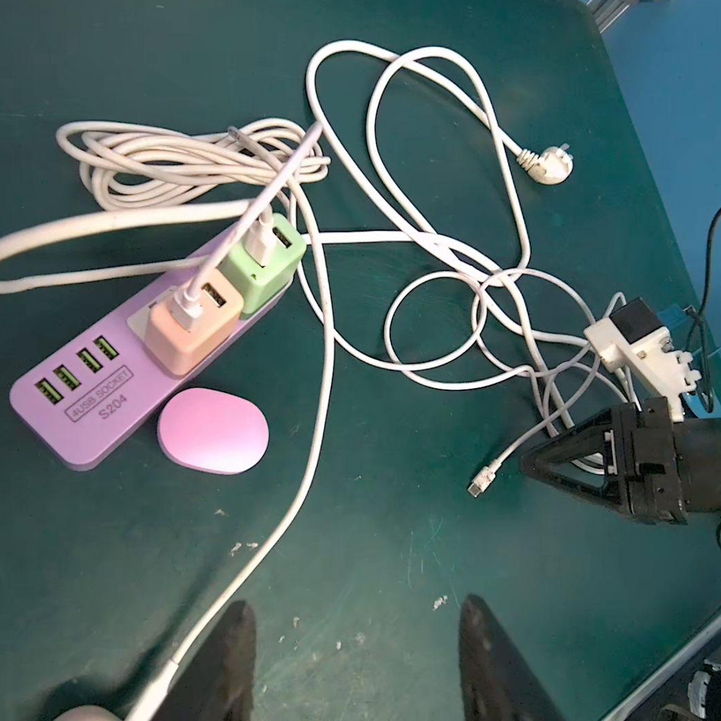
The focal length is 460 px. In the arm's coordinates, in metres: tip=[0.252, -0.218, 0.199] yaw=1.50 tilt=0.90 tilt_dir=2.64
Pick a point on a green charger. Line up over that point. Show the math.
Green charger: at (257, 280)
Going straight down, the gripper lands at: (196, 549)
Error right in the image ≈ 0.004 m
Error up in the image ≈ 0.119 m
Image right, in the arm's axes = (cos(yaw), sin(yaw)) = (cos(1.50), sin(1.50)) = (0.071, 0.997)
Image up, in the arm's axes = (-sin(yaw), cos(yaw)) = (-0.997, 0.071)
Move = error right * image right + error up * image up = 0.004 * (0.071, 0.997) + 0.119 * (-0.997, 0.071) = (-0.118, 0.012) m
New position = tip + move = (0.252, -0.218) + (-0.118, 0.012) = (0.134, -0.206) m
Distance to move = sqrt((-0.118)^2 + 0.012^2) = 0.119 m
Lined up before moving (within 0.02 m)? 0.119 >= 0.02, so no
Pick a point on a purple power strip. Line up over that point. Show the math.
Purple power strip: at (88, 417)
Going straight down, the gripper lands at: (196, 549)
Error right in the image ≈ -0.060 m
Error up in the image ≈ 0.058 m
Image right, in the arm's axes = (cos(yaw), sin(yaw)) = (cos(1.50), sin(1.50)) = (0.071, 0.997)
Image up, in the arm's axes = (-sin(yaw), cos(yaw)) = (-0.997, 0.071)
Move = error right * image right + error up * image up = -0.060 * (0.071, 0.997) + 0.058 * (-0.997, 0.071) = (-0.062, -0.056) m
New position = tip + move = (0.252, -0.218) + (-0.062, -0.056) = (0.190, -0.274) m
Distance to move = sqrt((-0.062)^2 + (-0.056)^2) = 0.084 m
Lined up before moving (within 0.02 m)? 0.084 >= 0.02, so no
